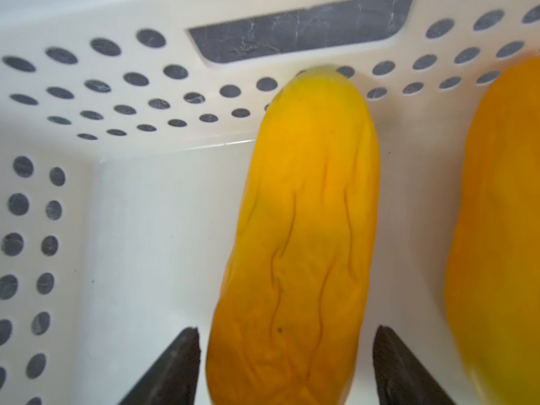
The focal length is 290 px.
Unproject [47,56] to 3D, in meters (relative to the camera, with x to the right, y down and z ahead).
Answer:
(-0.068, -0.042, 0.089)

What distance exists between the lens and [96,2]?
7.4 centimetres

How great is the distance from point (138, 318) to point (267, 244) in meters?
0.089

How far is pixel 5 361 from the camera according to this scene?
112 mm

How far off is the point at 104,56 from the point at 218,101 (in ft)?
0.130

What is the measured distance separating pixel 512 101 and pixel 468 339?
0.071 m

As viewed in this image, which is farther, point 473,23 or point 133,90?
point 133,90

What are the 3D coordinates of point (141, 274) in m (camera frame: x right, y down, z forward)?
(-0.060, 0.031, 0.141)

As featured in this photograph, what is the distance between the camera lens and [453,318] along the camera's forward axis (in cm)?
9.4

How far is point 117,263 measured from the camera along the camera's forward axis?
14.4 centimetres

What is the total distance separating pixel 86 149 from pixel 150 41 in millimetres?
80

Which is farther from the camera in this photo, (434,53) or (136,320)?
(136,320)

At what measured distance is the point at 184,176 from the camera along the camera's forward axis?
0.145m

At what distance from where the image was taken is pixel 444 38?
0.086 meters

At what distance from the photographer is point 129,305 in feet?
0.458

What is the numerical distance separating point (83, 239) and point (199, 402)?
90 millimetres

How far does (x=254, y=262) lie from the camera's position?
8.3 cm

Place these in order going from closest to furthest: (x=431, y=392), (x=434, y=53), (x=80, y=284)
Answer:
(x=431, y=392) < (x=434, y=53) < (x=80, y=284)

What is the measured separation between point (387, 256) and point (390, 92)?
0.205 feet

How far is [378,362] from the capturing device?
92 mm

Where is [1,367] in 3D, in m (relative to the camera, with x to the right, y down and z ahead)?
(-0.096, 0.055, 0.111)

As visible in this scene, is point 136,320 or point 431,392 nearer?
point 431,392

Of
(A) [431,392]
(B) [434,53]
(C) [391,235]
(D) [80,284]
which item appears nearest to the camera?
(A) [431,392]
